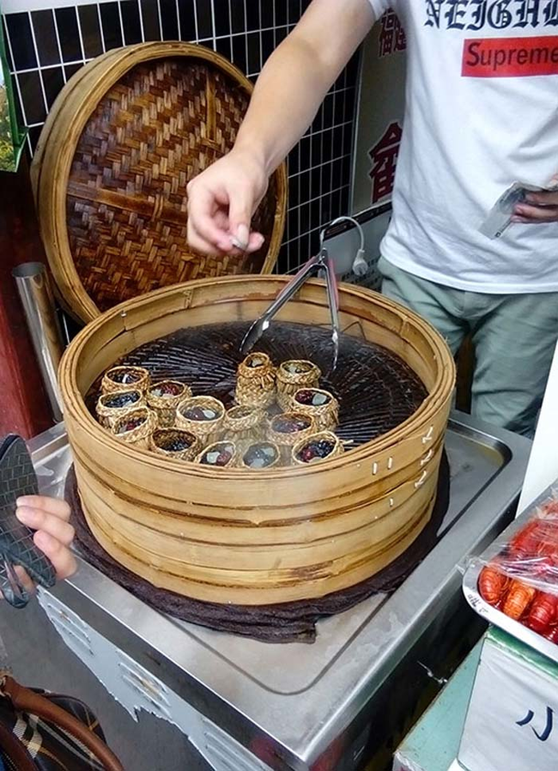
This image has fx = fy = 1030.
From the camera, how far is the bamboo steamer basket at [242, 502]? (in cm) Approximately 138 centimeters.
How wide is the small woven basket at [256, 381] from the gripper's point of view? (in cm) Approximately 6 centimeters.
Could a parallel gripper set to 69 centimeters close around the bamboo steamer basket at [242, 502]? Yes.
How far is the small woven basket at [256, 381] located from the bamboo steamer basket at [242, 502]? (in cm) Approximately 34 centimeters.
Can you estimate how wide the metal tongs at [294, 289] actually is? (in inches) Approximately 5 inches.
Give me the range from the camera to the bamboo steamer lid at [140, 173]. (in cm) Approximately 191 centimeters.
